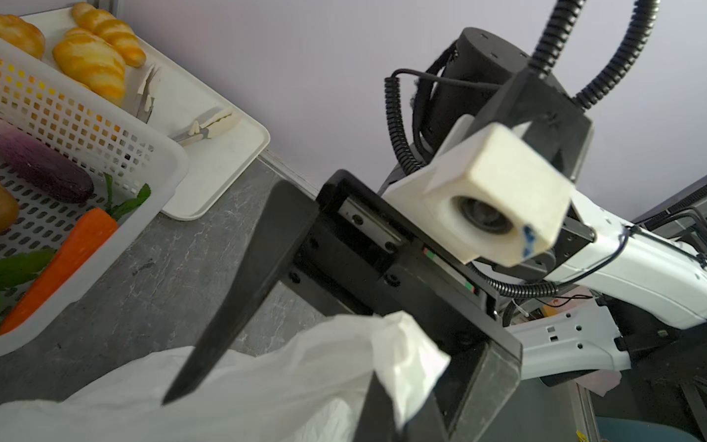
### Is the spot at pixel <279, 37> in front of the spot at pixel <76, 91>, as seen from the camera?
no

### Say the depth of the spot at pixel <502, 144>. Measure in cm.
about 7.7cm

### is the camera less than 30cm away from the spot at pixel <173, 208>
no

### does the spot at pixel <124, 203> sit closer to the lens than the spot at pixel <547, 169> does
no

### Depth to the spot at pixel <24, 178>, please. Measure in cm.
about 42.7cm

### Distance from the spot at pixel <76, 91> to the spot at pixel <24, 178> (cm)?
about 10.9cm

